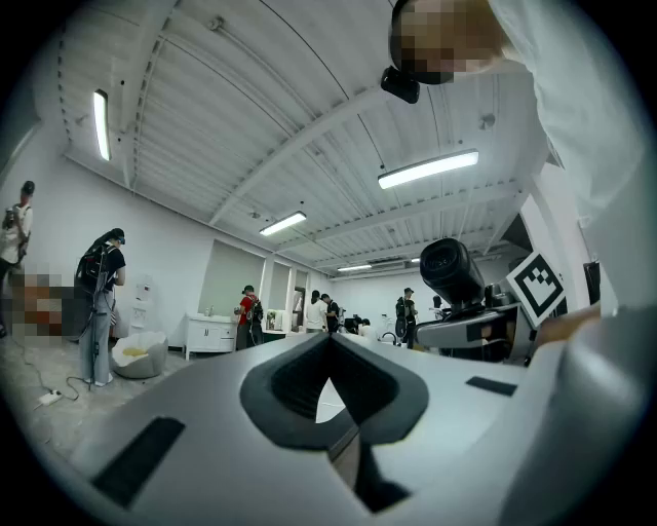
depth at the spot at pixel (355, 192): 229.3 cm
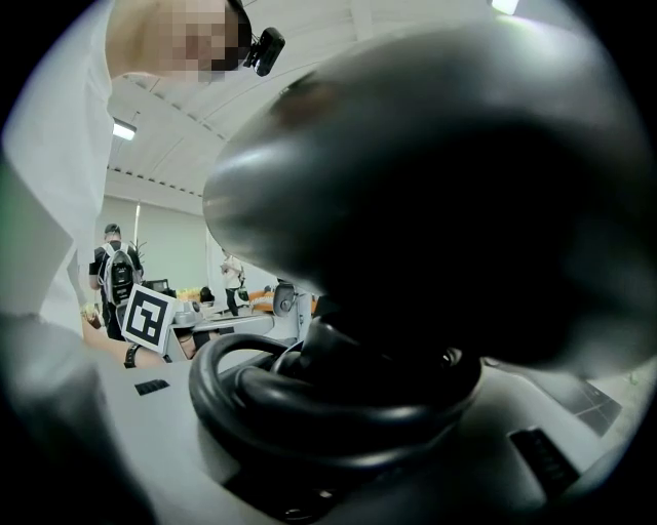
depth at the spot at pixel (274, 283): 414.1 cm
